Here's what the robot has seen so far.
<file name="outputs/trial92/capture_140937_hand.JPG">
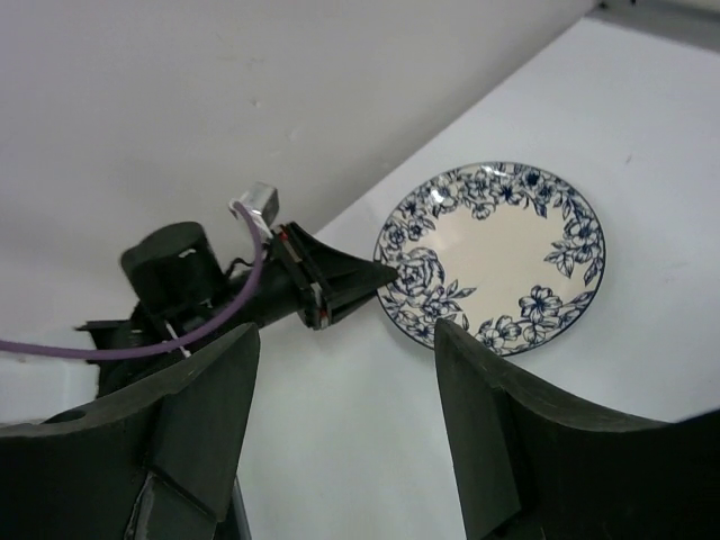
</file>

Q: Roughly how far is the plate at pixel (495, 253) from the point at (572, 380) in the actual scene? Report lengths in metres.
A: around 0.150 m
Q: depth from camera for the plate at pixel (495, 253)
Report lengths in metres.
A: around 0.468 m
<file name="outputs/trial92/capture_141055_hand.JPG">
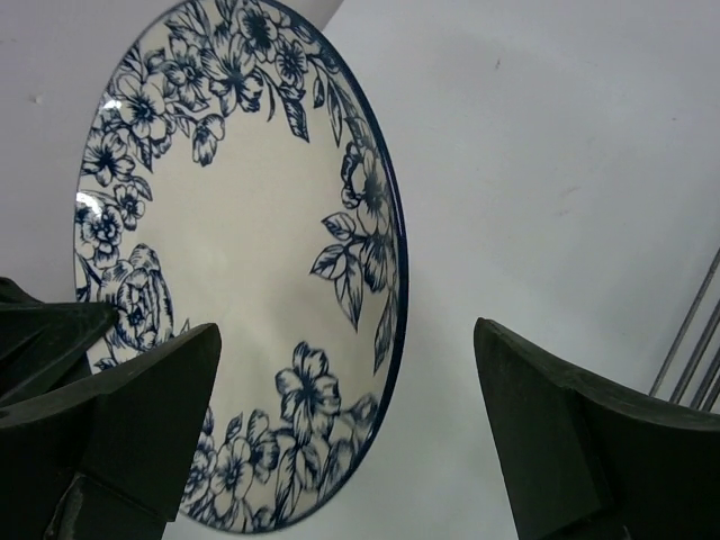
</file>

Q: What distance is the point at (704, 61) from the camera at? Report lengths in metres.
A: around 0.279 m
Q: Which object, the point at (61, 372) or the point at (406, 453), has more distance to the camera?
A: the point at (406, 453)
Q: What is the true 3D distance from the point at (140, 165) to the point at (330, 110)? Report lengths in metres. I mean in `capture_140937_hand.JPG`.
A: around 0.246 m
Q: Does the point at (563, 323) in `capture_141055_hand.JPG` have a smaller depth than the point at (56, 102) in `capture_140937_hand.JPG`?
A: yes
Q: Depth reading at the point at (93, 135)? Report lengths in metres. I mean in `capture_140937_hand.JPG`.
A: around 0.499 m
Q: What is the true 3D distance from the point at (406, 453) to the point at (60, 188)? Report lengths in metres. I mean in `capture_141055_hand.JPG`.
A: around 0.448 m
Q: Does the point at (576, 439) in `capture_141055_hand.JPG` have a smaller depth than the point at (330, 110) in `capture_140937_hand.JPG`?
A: yes
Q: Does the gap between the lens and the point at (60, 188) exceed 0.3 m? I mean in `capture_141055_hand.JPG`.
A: yes
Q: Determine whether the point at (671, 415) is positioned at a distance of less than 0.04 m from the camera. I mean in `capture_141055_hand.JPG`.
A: no
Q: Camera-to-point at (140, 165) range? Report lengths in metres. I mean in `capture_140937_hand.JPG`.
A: around 0.539 m
